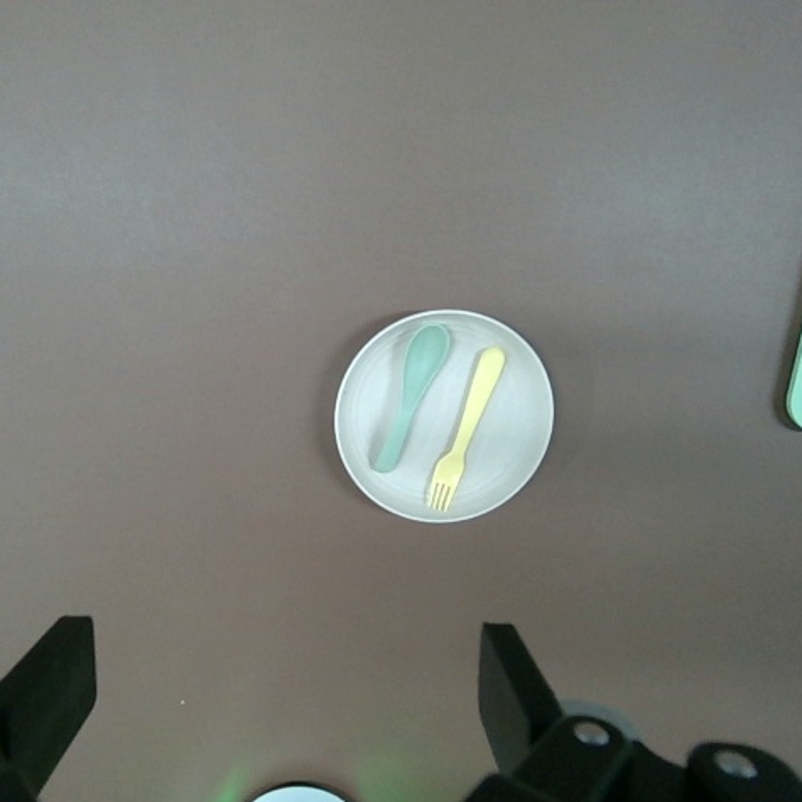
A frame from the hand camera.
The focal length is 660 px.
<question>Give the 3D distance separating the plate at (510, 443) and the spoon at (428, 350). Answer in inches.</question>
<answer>5 inches</answer>
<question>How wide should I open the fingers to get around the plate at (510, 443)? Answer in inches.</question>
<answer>8 inches</answer>
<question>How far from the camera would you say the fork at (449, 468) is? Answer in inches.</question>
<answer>24 inches</answer>
